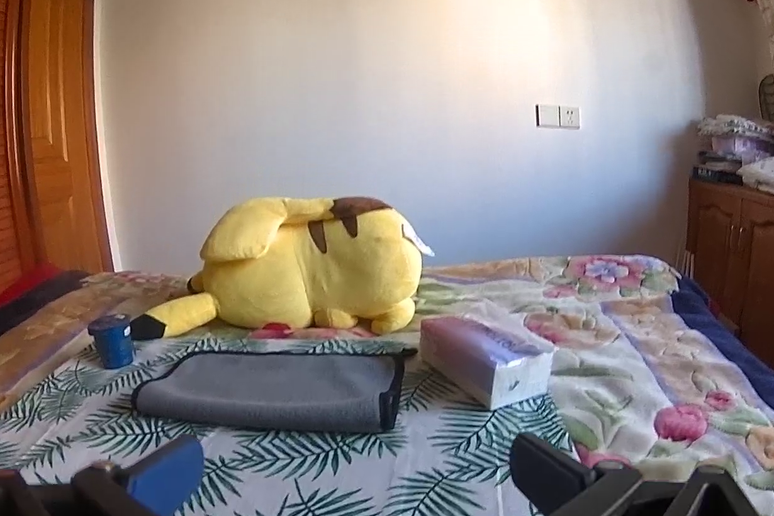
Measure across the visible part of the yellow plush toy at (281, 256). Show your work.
True size: about 21.5 cm
Edge pixels: (280, 198), (283, 323)
Size in pixels = sqrt((283 - 280)^2 + (323 - 198)^2) = 125 px
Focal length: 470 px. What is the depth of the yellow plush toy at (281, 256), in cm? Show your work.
Depth = focal length * true size / size in pixels = 470 * 21.5 / 125 = 80.8 cm
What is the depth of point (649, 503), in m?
0.073
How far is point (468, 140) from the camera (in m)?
1.588
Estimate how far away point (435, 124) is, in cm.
158.5
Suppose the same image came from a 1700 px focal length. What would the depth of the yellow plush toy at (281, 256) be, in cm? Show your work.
Depth = focal length * true size / size in pixels = 1700 * 21.5 / 125 = 292.4 cm
